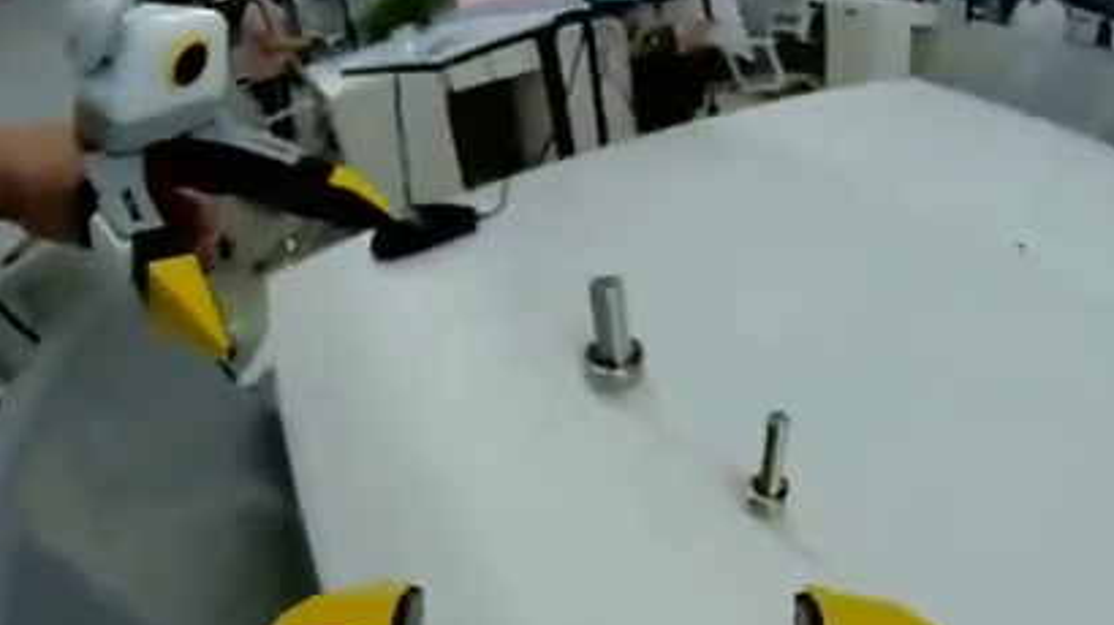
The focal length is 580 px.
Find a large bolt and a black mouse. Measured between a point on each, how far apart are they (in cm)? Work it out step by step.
Large bolt: at (612, 354), depth ≈ 33.8 cm
Black mouse: at (427, 226), depth ≈ 54.1 cm
Gap across the image ≈ 20.8 cm
Depth gap = 54.1 − 33.8 = 20.3 cm
Total distance = √(gap across the image² + depth gap²) = √(20.8² + 20.3²) = 29.1 cm
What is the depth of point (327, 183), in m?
0.280
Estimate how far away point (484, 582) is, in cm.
25.0
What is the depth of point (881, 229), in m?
0.460
